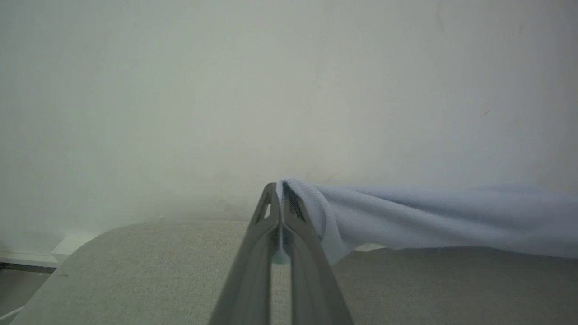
What's the depth of the surface at <318, 16> in this frame (inches)? Reply in plain English.
I'd estimate 10.1 in.

What's the depth of the surface at <468, 185> in this frame (inches)? Reply in plain English.
I'd estimate 14.6 in.

What's the depth of the surface at <488, 78> in this frame (inches)? Reply in plain English.
I'd estimate 10.9 in.

What's the depth of the surface at <200, 79> in this frame (inches)? Reply in plain English.
I'd estimate 12.2 in.

